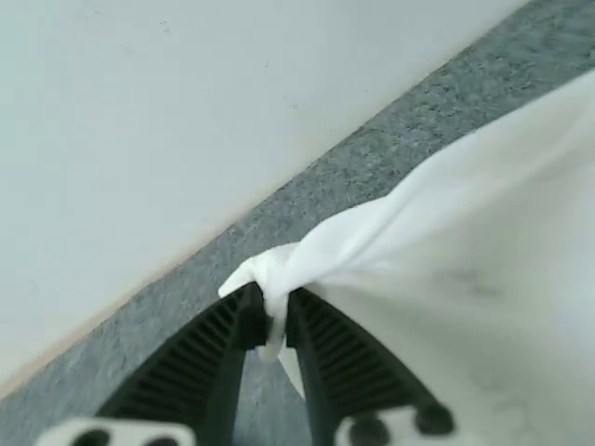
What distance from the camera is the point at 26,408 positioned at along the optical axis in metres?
0.32

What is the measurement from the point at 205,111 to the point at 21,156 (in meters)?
0.10

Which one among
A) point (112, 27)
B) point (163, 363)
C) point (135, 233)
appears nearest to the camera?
point (163, 363)

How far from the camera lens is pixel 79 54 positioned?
8.01 inches

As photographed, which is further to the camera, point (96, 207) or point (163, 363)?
point (96, 207)

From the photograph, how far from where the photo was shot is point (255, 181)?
0.985ft

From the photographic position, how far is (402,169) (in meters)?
0.26

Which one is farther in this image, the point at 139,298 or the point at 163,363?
the point at 139,298

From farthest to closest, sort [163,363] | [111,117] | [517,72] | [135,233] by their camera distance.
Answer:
[135,233], [517,72], [111,117], [163,363]

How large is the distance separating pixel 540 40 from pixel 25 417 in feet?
1.46

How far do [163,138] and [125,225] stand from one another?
71 millimetres

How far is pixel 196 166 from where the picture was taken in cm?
27.6

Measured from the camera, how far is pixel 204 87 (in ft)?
0.79

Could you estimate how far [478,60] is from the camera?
0.28m

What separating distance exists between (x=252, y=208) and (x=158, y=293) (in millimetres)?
95

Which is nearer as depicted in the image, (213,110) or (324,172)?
(213,110)

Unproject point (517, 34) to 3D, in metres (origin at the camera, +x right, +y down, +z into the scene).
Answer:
(0.143, -0.122, 0.272)

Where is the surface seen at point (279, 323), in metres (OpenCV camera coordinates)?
(-0.005, 0.030, 0.127)

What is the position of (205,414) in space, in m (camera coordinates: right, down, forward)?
(-0.017, 0.037, 0.082)

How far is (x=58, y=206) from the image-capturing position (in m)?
0.26

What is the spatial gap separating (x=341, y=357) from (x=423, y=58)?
24.8cm

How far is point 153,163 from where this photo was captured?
0.26 meters

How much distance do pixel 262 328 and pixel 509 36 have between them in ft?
0.86
